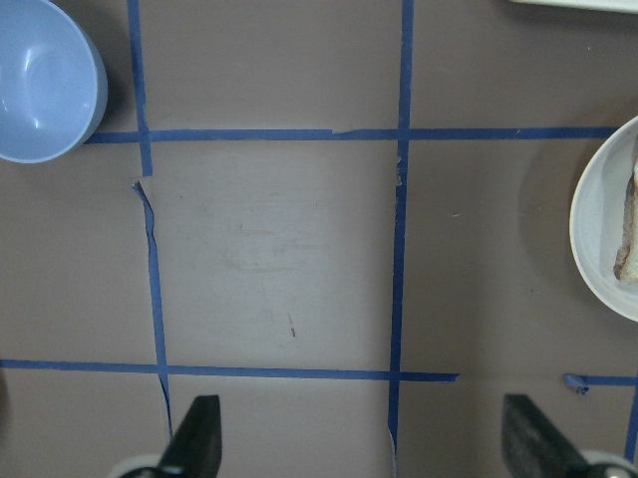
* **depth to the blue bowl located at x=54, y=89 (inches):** 16.5
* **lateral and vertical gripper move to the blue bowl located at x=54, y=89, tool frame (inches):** left 10.1, up 6.5
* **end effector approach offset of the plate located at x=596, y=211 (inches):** 10.3
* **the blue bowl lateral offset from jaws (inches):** left 10.1
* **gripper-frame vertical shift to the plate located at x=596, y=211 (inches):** up 2.2
